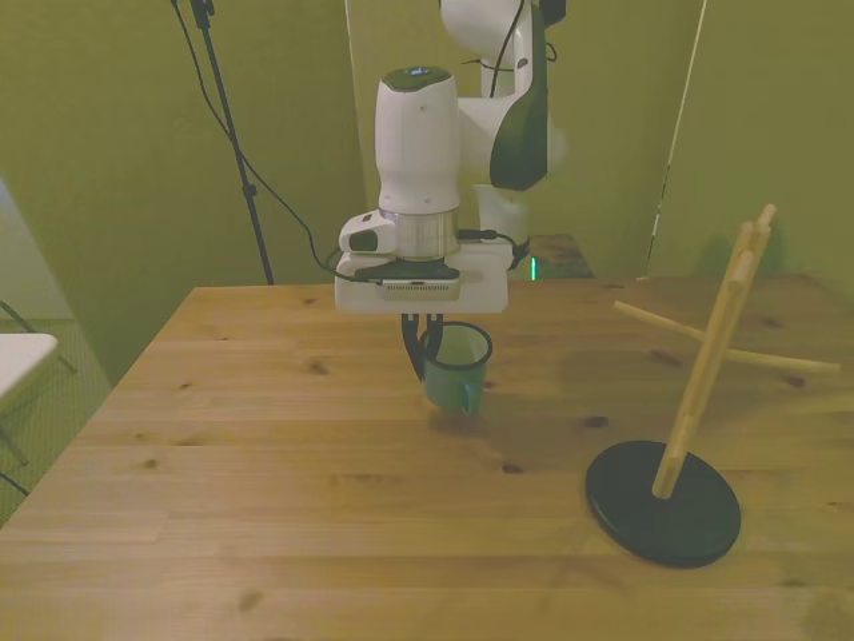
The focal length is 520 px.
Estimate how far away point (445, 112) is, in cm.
49.0
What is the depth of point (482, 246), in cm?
57.9
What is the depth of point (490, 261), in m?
0.572
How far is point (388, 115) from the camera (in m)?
0.491
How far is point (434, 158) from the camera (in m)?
0.501
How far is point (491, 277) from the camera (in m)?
0.581
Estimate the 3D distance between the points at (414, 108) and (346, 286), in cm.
20.8
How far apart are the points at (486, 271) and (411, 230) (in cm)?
10.1
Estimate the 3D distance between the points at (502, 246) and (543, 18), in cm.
28.8
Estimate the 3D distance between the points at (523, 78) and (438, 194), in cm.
18.5
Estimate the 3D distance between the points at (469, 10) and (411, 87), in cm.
24.5
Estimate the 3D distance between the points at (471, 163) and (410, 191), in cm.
9.2
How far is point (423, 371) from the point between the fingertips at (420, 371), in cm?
1.4
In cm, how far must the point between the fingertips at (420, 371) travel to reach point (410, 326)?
7.3
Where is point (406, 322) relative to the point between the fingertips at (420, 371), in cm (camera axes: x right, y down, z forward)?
-1.7, -6.3, -4.5
